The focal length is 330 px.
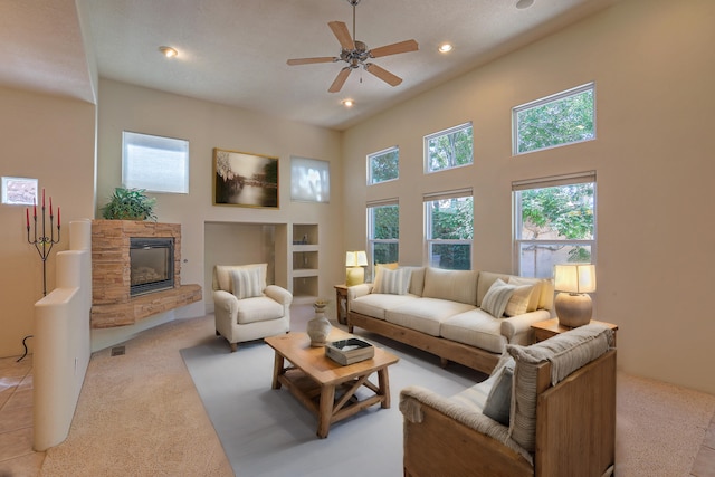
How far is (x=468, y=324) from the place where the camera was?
3172 mm

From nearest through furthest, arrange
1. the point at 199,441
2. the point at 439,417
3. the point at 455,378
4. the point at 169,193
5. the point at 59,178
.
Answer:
the point at 439,417
the point at 199,441
the point at 455,378
the point at 59,178
the point at 169,193

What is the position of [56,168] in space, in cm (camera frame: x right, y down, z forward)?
(-340, -80, 379)

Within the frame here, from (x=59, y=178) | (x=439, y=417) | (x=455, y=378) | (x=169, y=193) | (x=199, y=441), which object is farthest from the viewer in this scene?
(x=169, y=193)

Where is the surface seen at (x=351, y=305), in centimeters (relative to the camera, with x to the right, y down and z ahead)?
(-8, 92, 460)

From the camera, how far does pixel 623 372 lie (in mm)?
3150

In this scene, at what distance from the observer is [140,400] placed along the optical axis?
107 inches

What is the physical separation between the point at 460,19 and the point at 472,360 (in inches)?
130

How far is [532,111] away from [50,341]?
484 centimetres

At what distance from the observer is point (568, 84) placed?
3494 mm

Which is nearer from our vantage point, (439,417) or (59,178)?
(439,417)

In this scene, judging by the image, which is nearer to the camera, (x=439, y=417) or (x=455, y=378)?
(x=439, y=417)

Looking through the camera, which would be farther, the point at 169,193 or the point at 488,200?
the point at 169,193

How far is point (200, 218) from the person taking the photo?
17.6 ft

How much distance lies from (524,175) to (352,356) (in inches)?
114

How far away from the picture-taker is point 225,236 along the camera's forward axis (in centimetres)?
612

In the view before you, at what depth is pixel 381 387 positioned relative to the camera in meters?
2.59

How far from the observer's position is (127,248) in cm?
397

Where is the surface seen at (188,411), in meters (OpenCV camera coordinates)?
(-1.29, 1.32, 2.55)

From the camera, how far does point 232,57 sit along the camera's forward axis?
13.3 feet

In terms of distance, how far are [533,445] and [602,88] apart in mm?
3459

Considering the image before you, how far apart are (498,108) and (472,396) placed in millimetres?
3524

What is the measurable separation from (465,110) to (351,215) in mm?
2953
